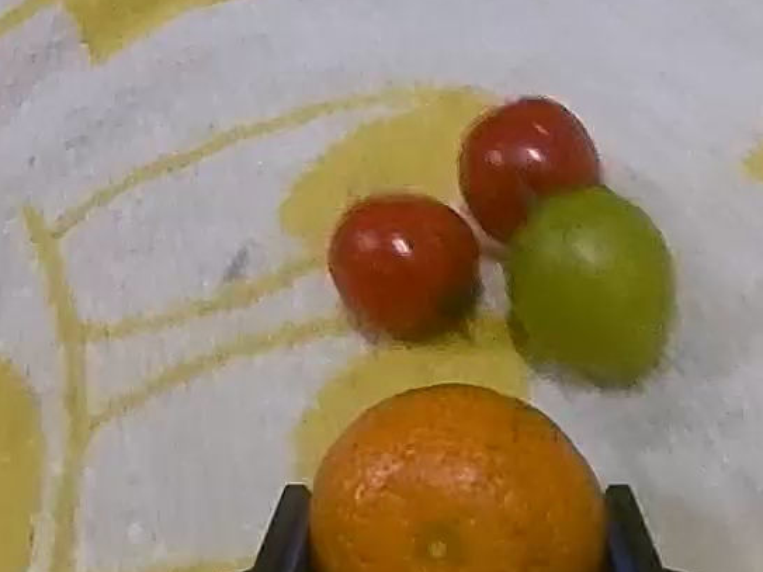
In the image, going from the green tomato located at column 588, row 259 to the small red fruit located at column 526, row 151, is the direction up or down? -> up
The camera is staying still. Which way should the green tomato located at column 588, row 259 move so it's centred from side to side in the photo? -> left
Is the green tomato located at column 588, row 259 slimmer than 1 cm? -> No.
